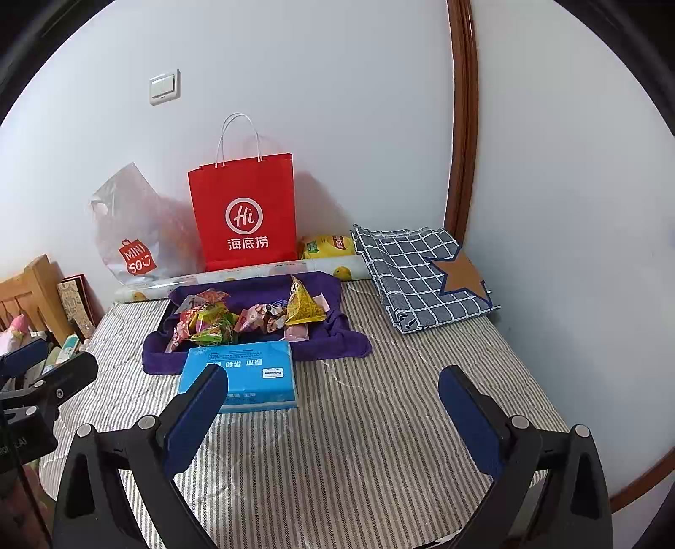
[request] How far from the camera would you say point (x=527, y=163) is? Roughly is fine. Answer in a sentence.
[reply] The depth is 0.40 meters.
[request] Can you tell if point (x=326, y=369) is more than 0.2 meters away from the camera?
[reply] Yes.
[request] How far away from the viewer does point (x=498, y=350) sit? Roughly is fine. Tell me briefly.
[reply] 0.41 meters, roughly.
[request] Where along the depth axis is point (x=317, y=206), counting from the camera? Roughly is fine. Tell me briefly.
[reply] Roughly 0.66 meters.
